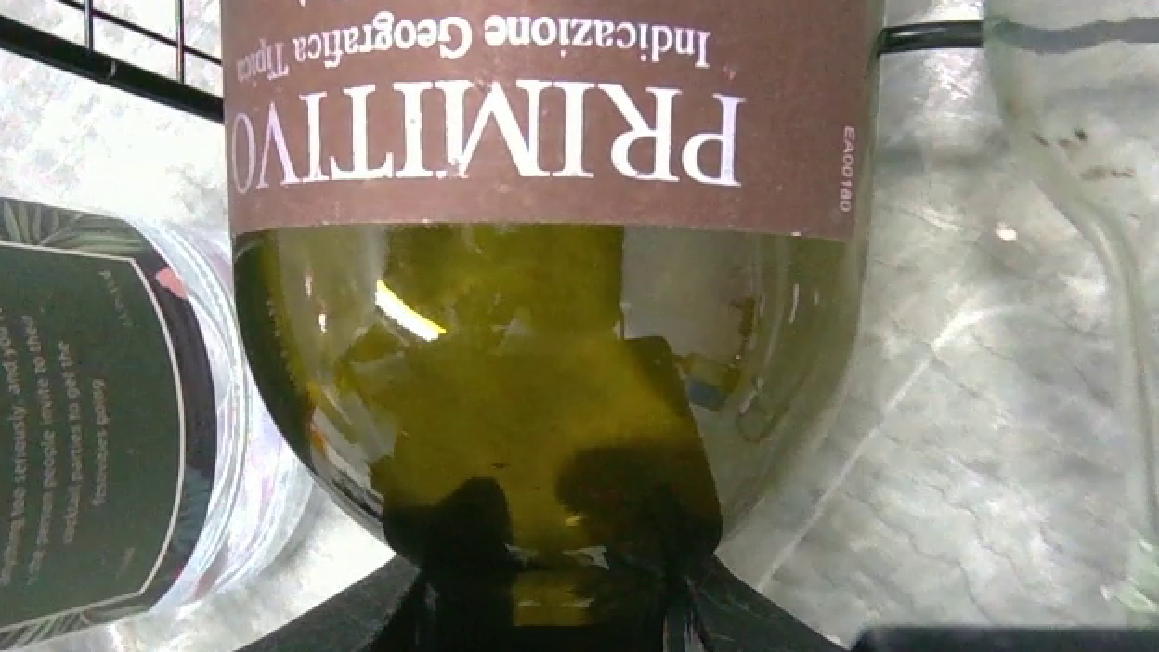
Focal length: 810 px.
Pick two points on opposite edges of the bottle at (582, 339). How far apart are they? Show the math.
Real size ≈ 7.2 cm
Edge pixels: (244, 339), (851, 339)
Size in the image = 851 - 244 = 607 px
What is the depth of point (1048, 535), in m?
0.129
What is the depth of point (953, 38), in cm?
13.0
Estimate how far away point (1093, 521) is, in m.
0.126
